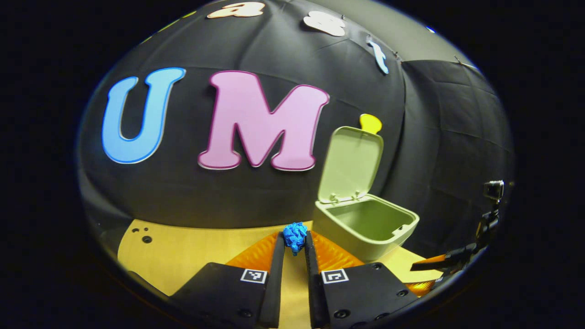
camera to the paper seen at (295, 235) distance pls
Give it in meters. -> 0.132 metres
Give the 3D distance separating the bin seen at (365, 228) and the paper seen at (295, 235). Give it in meters. -> 0.349 metres
Is the bin seen at (365, 228) or is point (259, 220) the farther one from the camera? -> point (259, 220)
depth from camera for point (371, 210)
Give it in meters. -> 0.356 metres
Camera distance of point (184, 156)? Give it in meters. -> 0.322 metres
